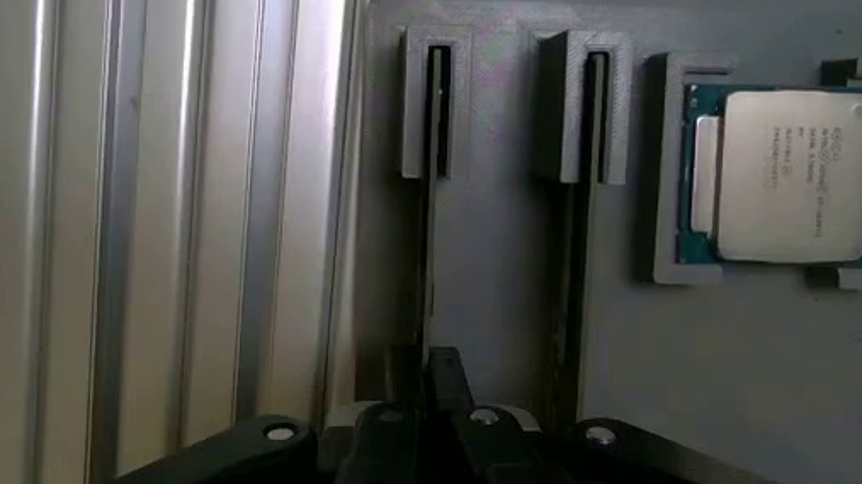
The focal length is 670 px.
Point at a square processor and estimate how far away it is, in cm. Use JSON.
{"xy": [786, 177], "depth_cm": 16.3}
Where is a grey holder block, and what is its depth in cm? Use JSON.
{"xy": [684, 67], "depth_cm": 16.5}
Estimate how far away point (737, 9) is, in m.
0.17
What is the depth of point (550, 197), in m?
0.17
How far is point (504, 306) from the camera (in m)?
0.18
